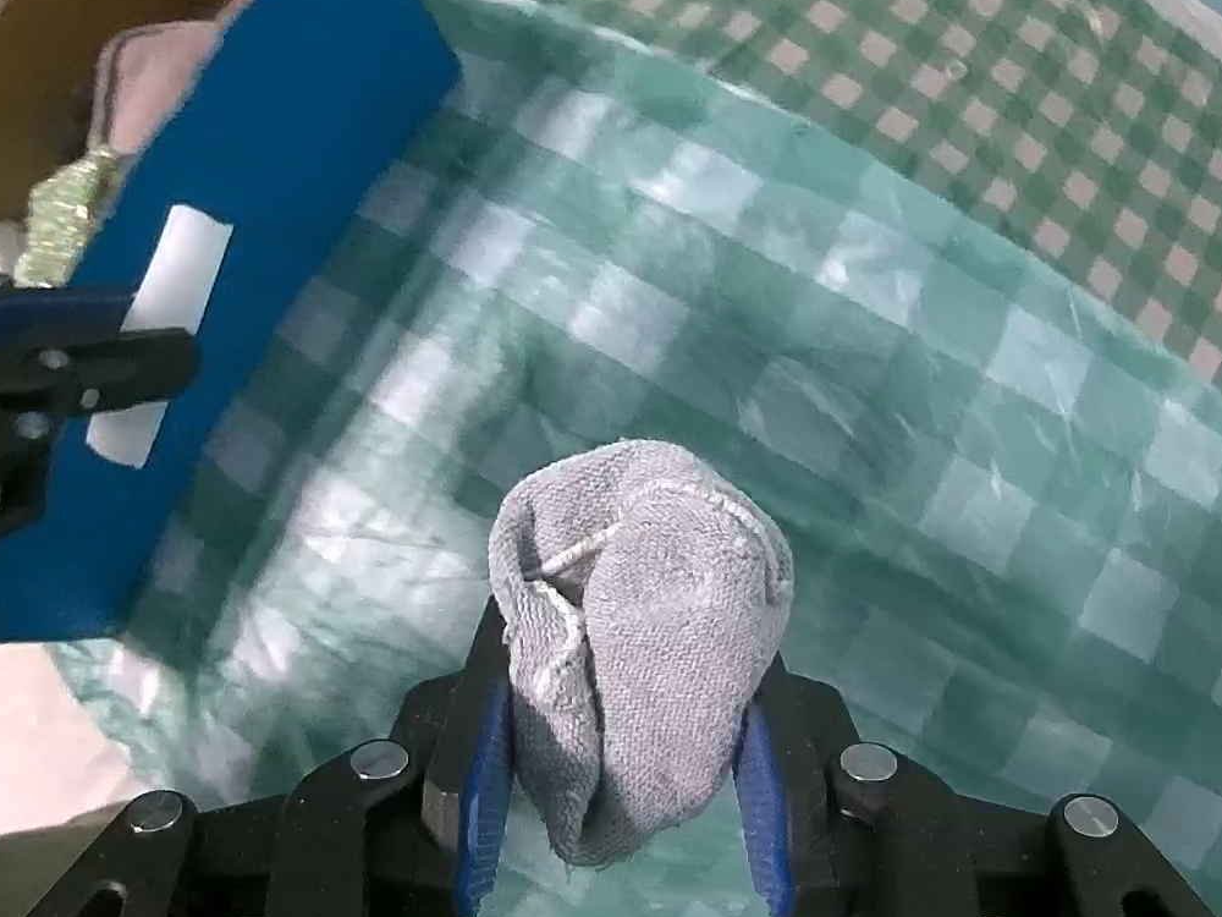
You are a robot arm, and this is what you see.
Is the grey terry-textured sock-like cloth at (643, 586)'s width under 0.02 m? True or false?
false
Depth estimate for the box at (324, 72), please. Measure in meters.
0.231 m from the camera.
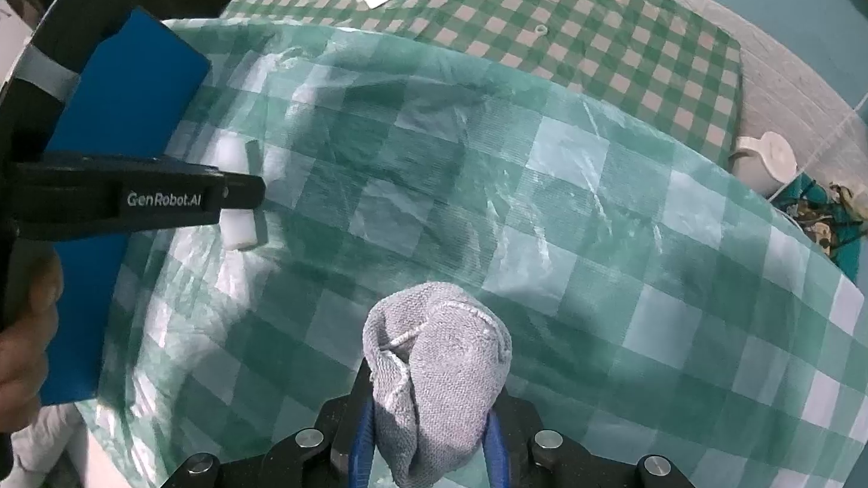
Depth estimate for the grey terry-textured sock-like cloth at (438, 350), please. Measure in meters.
0.102 m from the camera.
